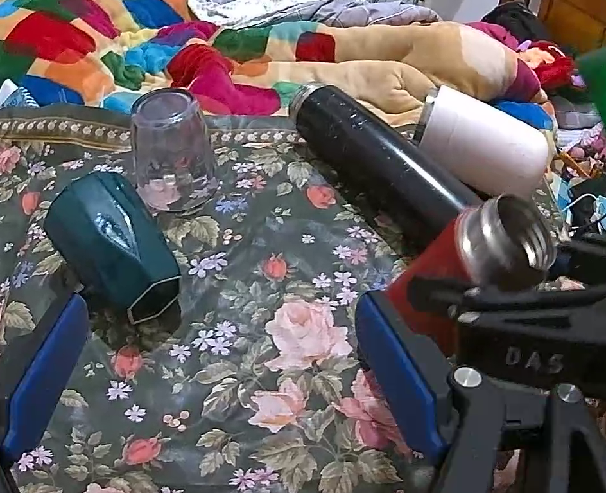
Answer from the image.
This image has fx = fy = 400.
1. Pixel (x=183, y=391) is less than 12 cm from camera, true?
No
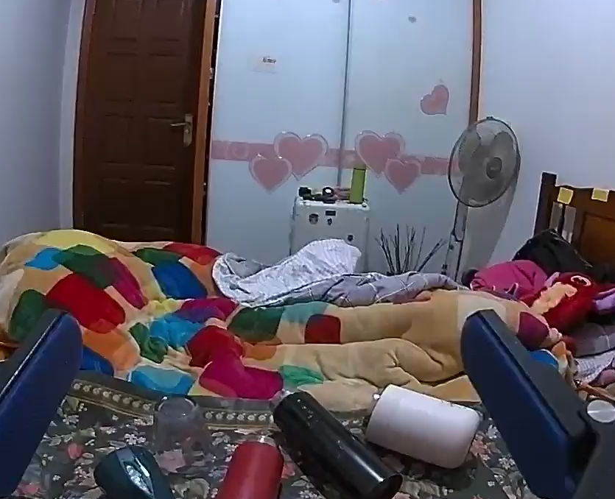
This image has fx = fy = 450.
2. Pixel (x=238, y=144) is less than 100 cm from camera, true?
No
